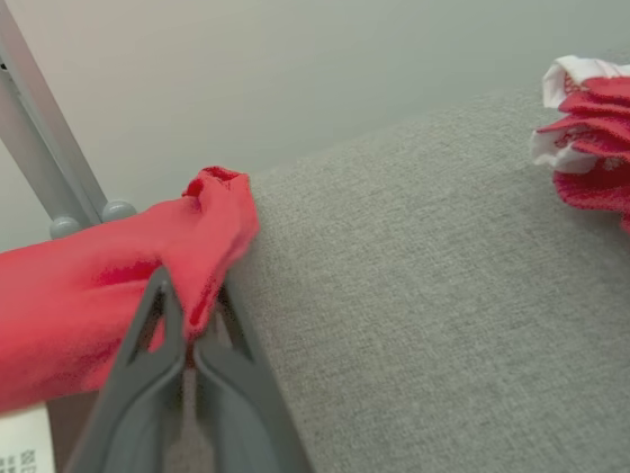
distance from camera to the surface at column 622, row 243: 21.0 centimetres.
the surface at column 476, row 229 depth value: 23.2 centimetres.
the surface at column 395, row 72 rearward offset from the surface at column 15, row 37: 12.3 centimetres.
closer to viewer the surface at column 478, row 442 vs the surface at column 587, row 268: The surface at column 478, row 442.
